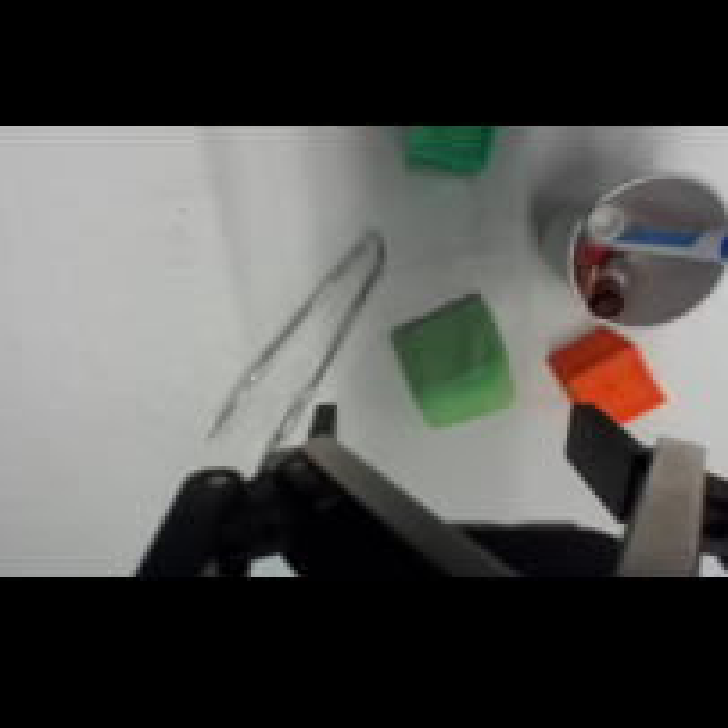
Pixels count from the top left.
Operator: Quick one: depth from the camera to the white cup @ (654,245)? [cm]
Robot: 27.1
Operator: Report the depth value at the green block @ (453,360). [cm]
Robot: 35.7
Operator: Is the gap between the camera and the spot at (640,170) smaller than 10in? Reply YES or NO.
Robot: NO.
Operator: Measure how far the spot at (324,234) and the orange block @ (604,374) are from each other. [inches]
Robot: 10.0
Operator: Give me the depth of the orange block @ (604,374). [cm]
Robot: 34.1
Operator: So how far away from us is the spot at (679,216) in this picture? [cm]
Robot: 29.3
